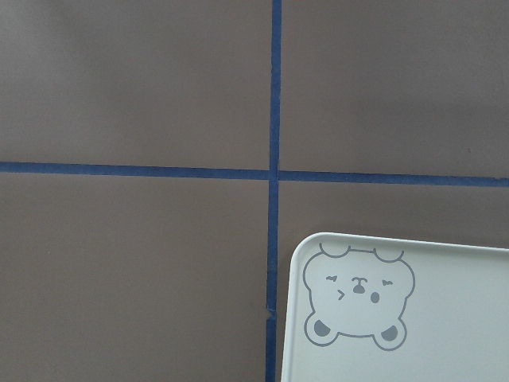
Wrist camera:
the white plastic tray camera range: 14 inches
